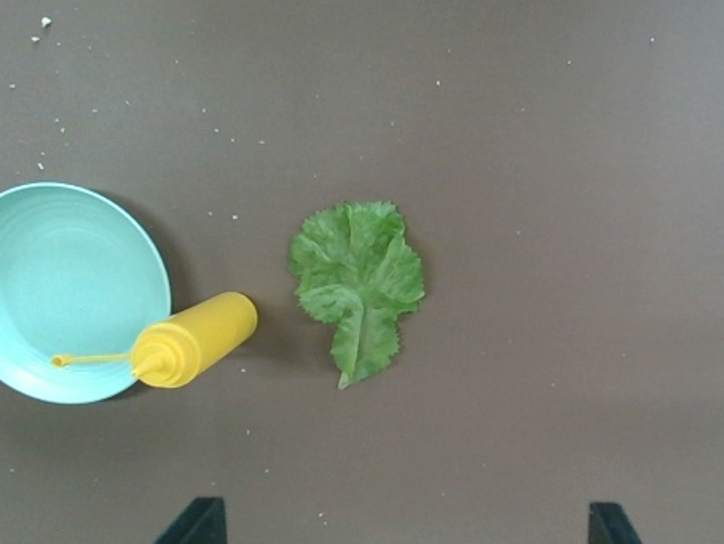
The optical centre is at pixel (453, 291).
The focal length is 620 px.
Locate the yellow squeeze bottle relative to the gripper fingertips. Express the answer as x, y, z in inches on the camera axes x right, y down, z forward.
(-6.9, -0.9, 10.3)
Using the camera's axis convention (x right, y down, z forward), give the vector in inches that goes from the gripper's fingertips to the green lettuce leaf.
(-3.0, -3.3, 15.1)
